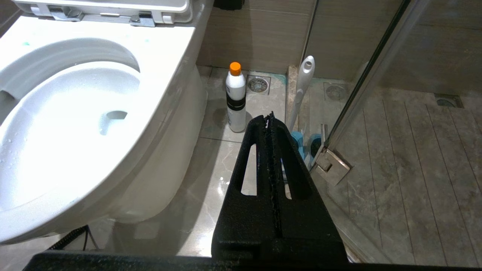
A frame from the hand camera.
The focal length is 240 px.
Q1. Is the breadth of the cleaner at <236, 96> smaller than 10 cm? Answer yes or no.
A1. Yes

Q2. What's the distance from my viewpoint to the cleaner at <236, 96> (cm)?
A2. 74.2

